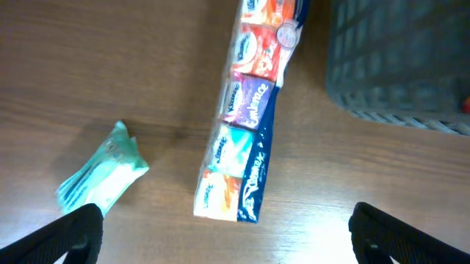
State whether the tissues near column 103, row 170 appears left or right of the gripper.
Left
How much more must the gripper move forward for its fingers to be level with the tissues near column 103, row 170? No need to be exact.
5 in
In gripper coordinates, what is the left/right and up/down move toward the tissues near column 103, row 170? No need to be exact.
Left 5 in, down 3 in
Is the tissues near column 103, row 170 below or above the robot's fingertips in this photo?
Above
